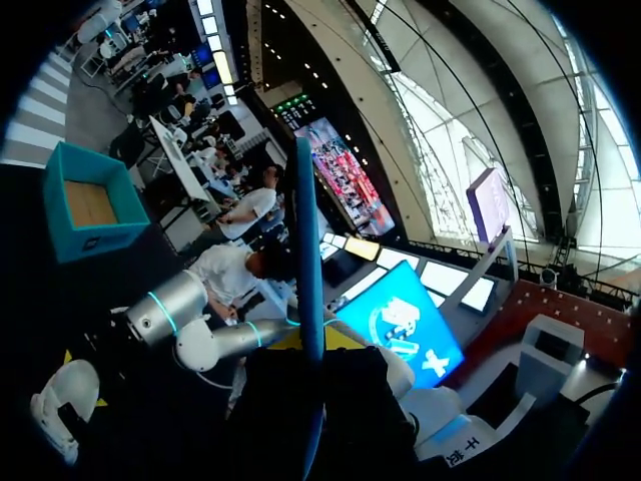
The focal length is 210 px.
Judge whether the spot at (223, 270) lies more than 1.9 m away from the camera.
No
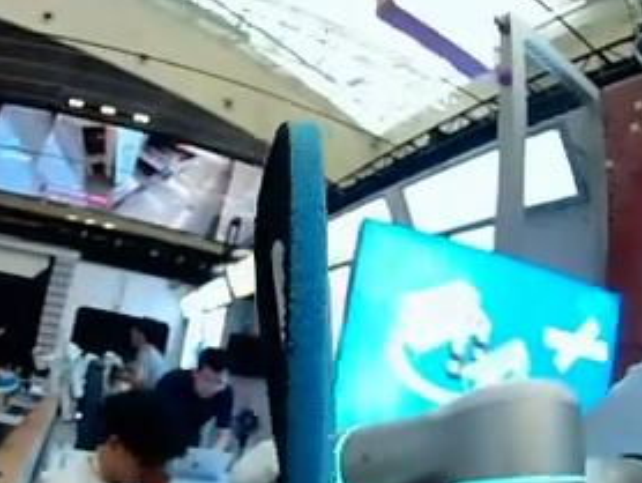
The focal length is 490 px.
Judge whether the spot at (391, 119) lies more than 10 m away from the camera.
No
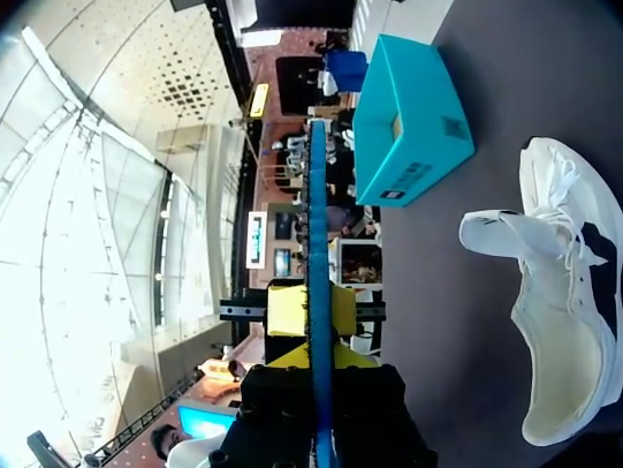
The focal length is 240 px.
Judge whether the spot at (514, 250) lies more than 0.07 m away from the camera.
Yes
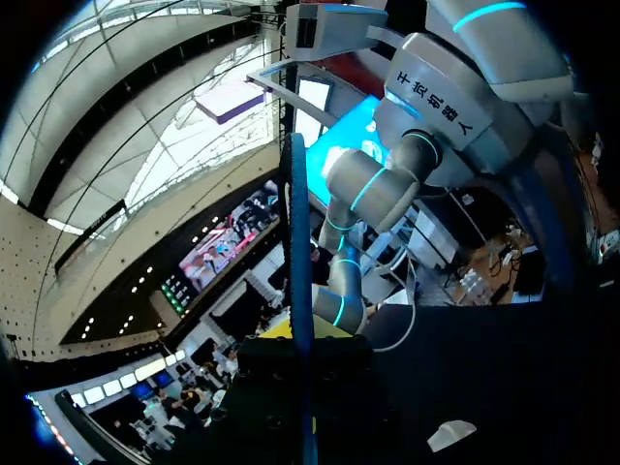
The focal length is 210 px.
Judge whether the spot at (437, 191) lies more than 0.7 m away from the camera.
Yes
